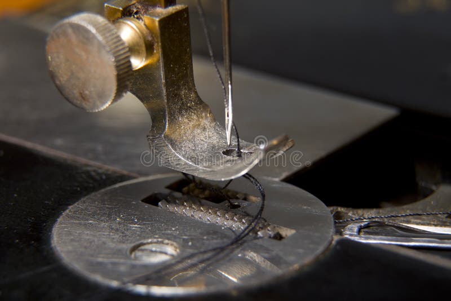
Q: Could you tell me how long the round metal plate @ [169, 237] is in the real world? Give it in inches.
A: 1.5 in
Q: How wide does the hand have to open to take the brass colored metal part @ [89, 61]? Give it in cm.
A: 1.3 cm
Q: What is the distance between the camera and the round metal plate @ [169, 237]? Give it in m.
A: 0.133 m
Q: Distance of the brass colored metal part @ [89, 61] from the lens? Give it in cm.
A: 12.8 cm
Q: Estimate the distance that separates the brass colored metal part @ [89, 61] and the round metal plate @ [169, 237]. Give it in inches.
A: 1.0 in
